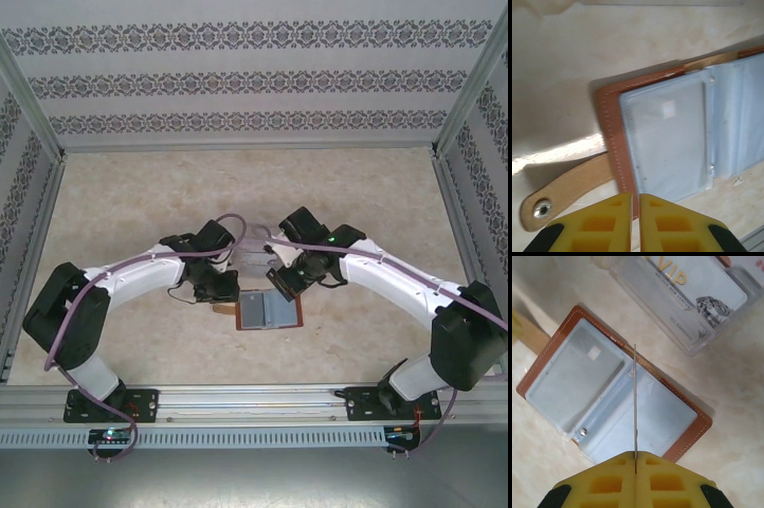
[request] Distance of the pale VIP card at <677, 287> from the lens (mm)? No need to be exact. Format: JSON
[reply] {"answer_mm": 151}
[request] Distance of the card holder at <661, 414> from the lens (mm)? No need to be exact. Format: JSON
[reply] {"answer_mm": 173}
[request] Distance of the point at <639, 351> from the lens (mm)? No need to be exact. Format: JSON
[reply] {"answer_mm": 186}
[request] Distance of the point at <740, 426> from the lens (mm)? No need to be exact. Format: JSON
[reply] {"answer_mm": 181}
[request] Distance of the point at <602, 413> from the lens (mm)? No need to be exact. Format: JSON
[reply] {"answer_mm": 184}
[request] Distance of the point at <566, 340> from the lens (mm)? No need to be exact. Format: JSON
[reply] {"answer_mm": 186}
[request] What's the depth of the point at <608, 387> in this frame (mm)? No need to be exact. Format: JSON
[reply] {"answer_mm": 181}
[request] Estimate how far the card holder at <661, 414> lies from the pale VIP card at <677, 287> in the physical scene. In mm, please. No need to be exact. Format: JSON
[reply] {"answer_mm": 99}
